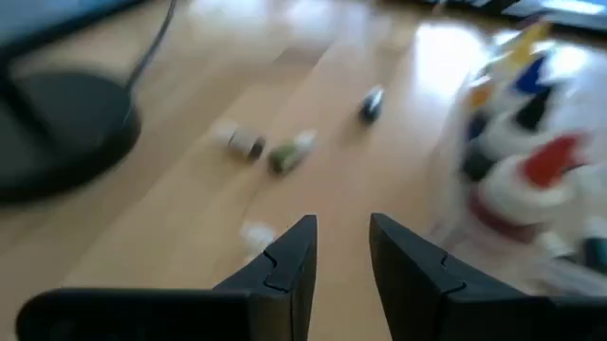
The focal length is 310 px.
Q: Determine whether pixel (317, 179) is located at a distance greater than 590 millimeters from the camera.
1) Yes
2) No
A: 2) No
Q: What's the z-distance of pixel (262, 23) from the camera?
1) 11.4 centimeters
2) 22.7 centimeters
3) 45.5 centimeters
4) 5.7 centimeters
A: 3) 45.5 centimeters
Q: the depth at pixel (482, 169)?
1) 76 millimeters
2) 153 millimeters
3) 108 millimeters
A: 2) 153 millimeters
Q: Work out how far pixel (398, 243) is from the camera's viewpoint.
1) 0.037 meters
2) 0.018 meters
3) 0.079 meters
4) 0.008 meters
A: 3) 0.079 meters
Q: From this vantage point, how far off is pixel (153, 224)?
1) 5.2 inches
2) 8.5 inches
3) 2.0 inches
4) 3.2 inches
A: 2) 8.5 inches
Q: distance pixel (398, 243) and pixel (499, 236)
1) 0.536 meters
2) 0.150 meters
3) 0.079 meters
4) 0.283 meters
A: 3) 0.079 meters
